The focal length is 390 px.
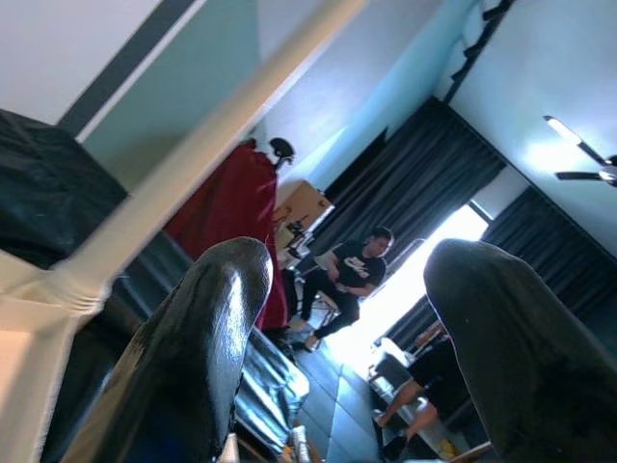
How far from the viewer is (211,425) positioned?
66 millimetres

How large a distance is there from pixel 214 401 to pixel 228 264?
2.4 cm

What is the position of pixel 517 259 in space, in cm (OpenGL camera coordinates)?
(4.2, -0.6, -8.0)

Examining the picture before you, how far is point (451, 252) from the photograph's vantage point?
0.276 feet

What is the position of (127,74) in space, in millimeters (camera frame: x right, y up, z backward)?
(-399, 338, -850)

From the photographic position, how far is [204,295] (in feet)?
0.221

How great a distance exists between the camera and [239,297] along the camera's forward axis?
0.247 feet

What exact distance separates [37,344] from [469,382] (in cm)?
35.5

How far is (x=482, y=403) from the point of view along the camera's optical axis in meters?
0.077

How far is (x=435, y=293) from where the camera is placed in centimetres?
9.3

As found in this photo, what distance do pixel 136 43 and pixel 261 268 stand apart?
2.967 ft

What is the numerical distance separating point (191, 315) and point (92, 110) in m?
0.950

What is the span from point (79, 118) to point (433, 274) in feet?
3.119

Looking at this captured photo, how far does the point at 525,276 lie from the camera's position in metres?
0.070

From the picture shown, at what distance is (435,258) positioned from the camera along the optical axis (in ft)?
0.306

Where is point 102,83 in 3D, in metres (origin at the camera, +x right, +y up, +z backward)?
(-0.442, 0.312, -0.829)

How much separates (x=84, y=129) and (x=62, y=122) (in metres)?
0.044

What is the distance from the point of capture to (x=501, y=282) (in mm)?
69
